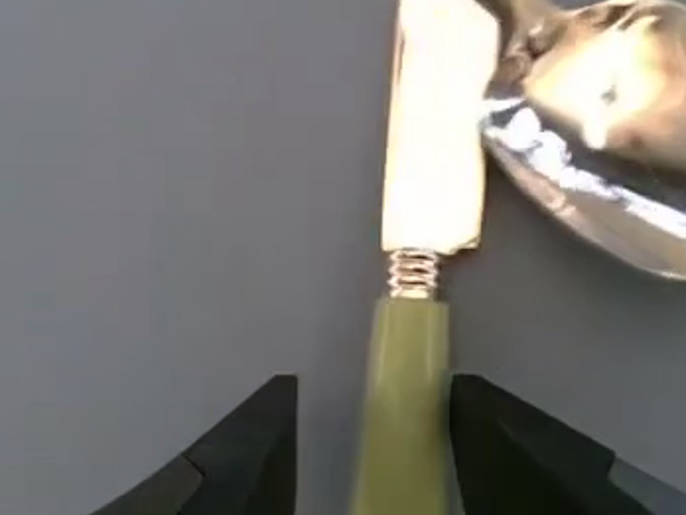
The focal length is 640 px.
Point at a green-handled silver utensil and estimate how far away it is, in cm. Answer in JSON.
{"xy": [446, 32], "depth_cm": 11.4}
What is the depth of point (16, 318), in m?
0.126
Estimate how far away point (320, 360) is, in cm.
11.4
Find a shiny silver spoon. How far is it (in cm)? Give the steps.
Position in the image: (647, 133)
Edges: (532, 197), (677, 3)
Span in the image = √((677 − 532)² + (197 − 3)²) = 242 px
Physical span ≈ 3.7 cm
Depth = focal length × physical span ÷ span in the image = 640 × 3.7 ÷ 242 = 9.8 cm
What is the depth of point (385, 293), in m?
0.114
